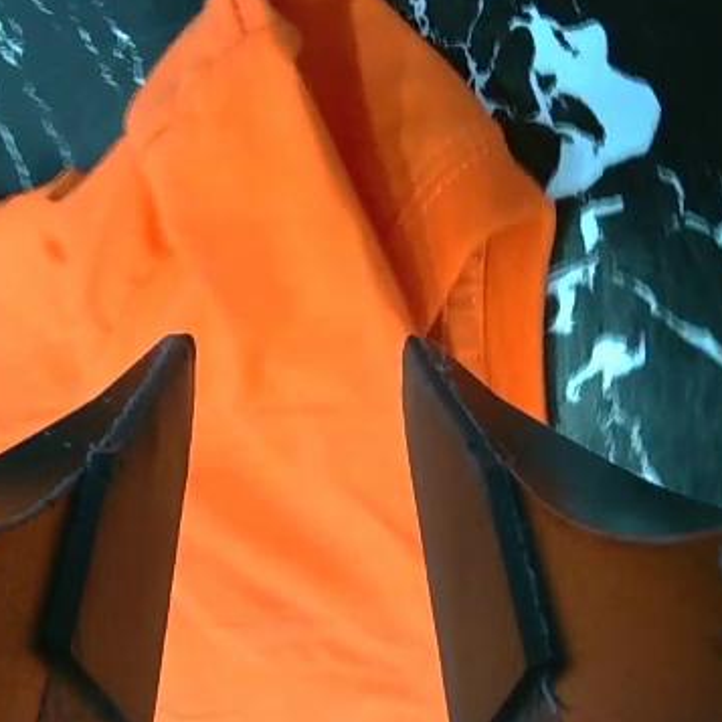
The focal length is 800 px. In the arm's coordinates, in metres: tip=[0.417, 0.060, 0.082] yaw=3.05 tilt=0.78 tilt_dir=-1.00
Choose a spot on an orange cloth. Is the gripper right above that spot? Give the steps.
Orange cloth: at (308, 199)
Where the gripper would land: (396, 285)
Offset right in the picture ≈ -0.020 m
Offset up in the picture ≈ 0.020 m
Picture right, in the arm's axes = (cos(yaw), sin(yaw)) = (cos(3.05), sin(3.05)) = (-0.996, 0.091)
Picture up, in the arm's axes = (-sin(yaw), cos(yaw)) = (-0.091, -0.996)
Move = offset right × picture right + offset up × picture up = -0.020 × (-0.996, 0.091) + 0.020 × (-0.091, -0.996) = (0.018, -0.022) m
Target = tip + move = (0.417, 0.060) + (0.018, -0.022) = (0.435, 0.038) m
Length of the move = √(0.018² + (-0.022)²) = 0.028 m
Lined up (within 0.02 m)? 0.028 ≥ 0.02, so no
